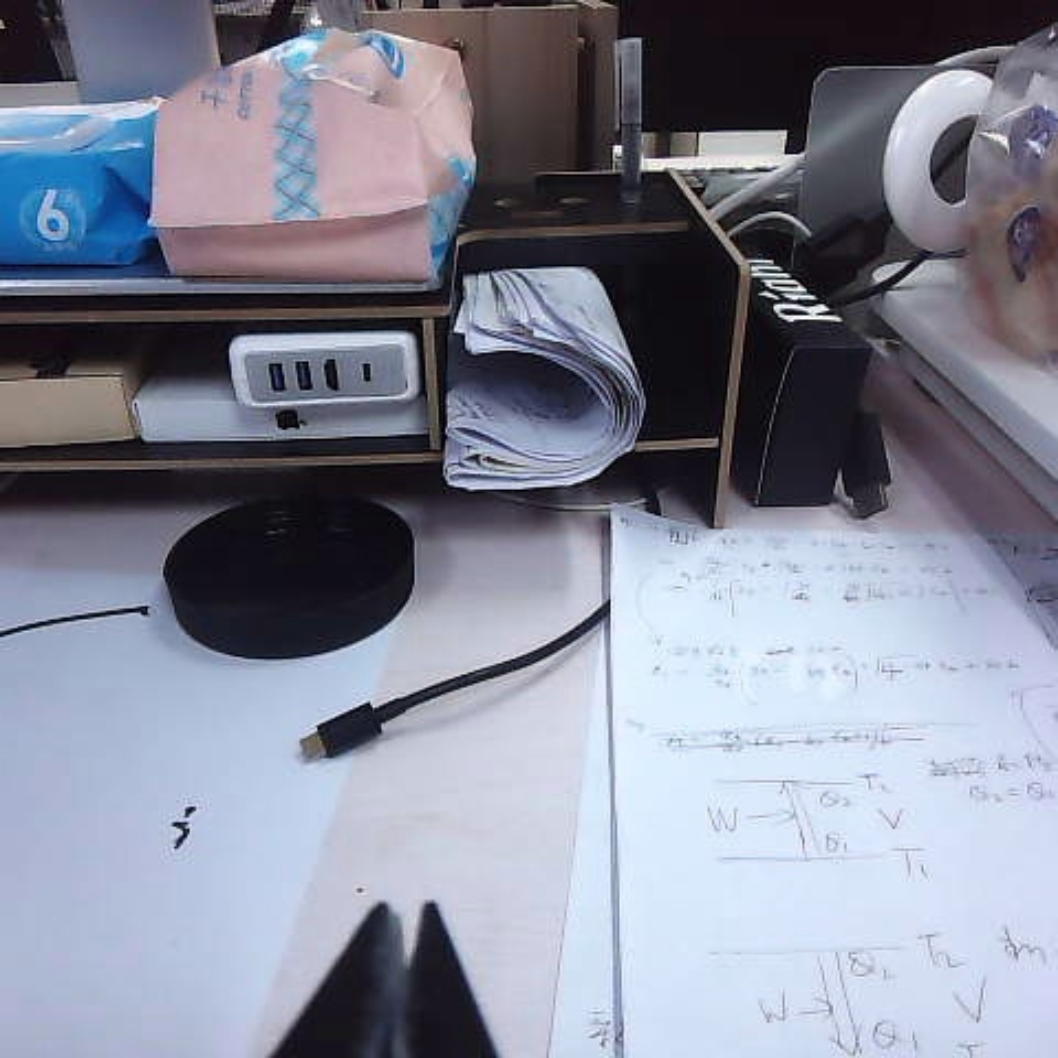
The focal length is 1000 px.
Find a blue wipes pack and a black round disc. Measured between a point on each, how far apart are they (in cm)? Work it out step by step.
Blue wipes pack: at (1, 186), depth ≈ 39.0 cm
Black round disc: at (276, 578), depth ≈ 40.4 cm
Gap across the image ≈ 18.4 cm
Depth gap = 40.4 − 39.0 = 1.4 cm
Total distance = √(gap across the image² + depth gap²) = √(18.4² + 1.4²) = 18.5 cm
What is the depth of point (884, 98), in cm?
60.4
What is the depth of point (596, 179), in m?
0.579
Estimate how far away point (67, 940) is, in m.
0.272
